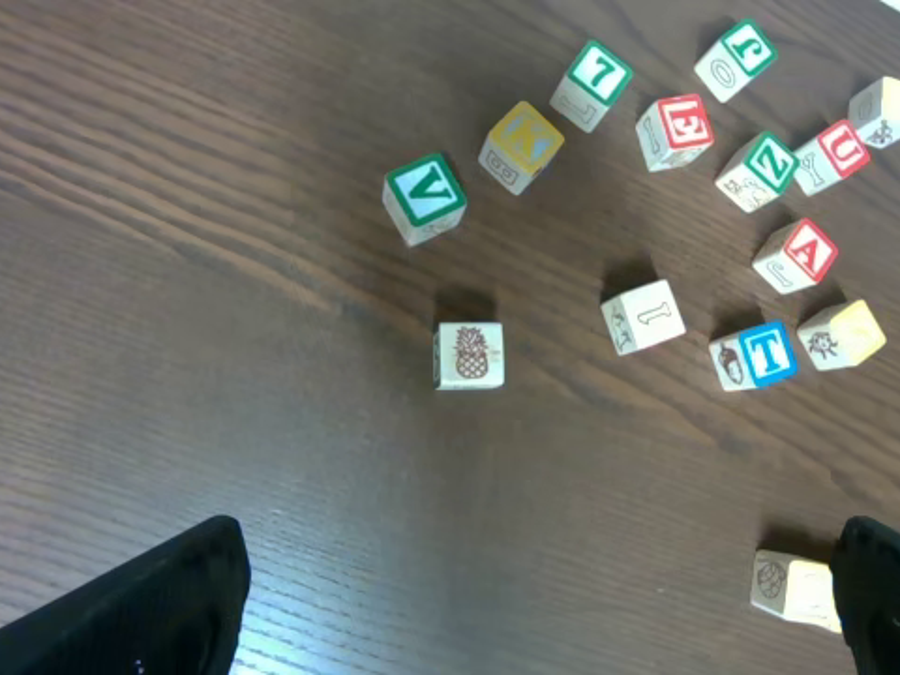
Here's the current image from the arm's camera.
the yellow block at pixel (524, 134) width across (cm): 3
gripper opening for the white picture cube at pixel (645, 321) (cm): 4
